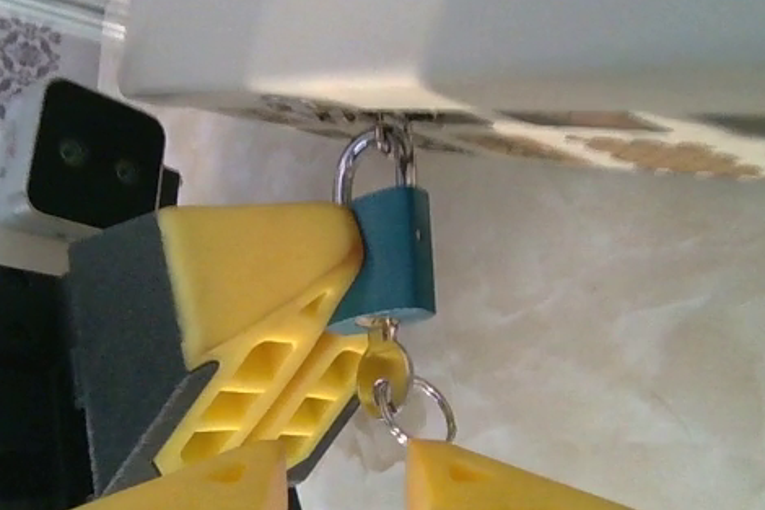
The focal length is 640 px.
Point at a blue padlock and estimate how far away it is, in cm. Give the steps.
Location: (391, 259)
Edge pixels: (381, 126), (381, 321)
Size in pixels = 321 - 126 = 195 px
Physical size ≈ 3.8 cm
Distance = focal length * physical size / size in pixels = 640 * 3.8 / 195 = 12.5 cm
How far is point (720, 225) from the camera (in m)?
0.130
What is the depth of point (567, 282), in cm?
15.9
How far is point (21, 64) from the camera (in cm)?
73.8
